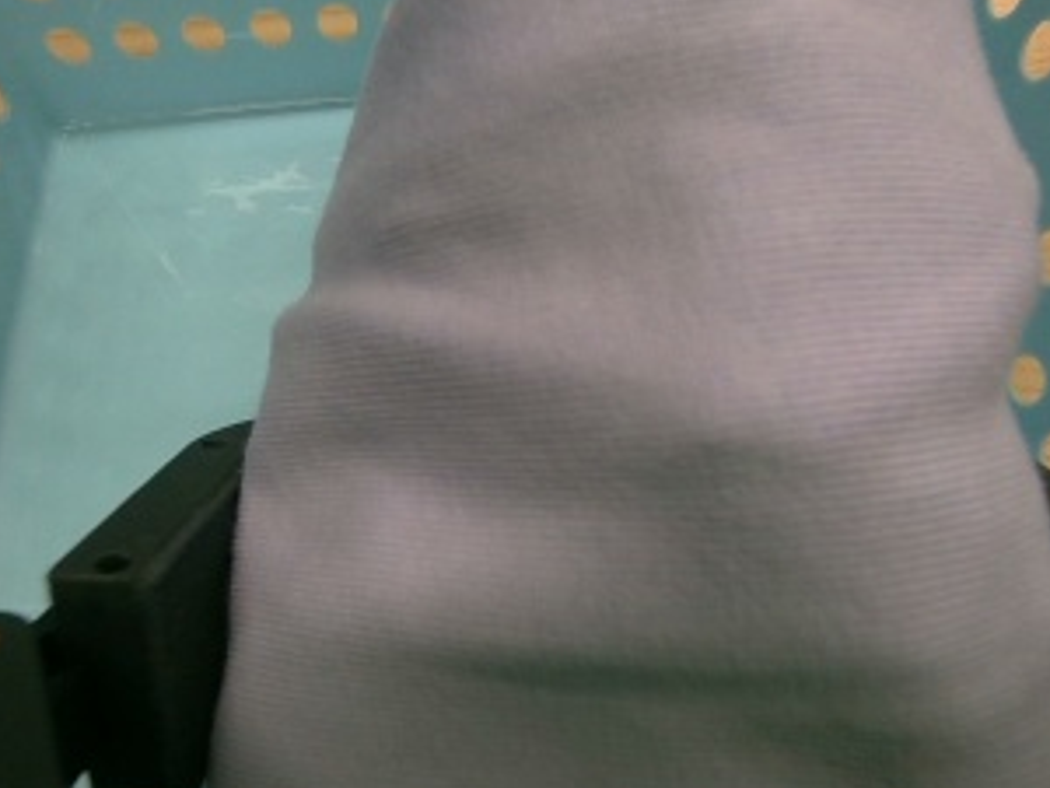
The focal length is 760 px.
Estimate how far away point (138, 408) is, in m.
0.154
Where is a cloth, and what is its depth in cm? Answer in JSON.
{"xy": [656, 429], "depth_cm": 4.8}
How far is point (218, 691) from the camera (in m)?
0.065
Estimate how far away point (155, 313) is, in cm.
16.3
